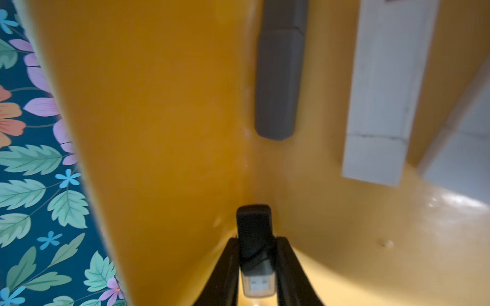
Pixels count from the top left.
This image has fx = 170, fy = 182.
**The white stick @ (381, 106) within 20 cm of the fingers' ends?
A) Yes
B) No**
A) Yes

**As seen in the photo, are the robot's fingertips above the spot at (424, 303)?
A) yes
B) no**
A) yes

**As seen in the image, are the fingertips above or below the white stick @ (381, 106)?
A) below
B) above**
A) below

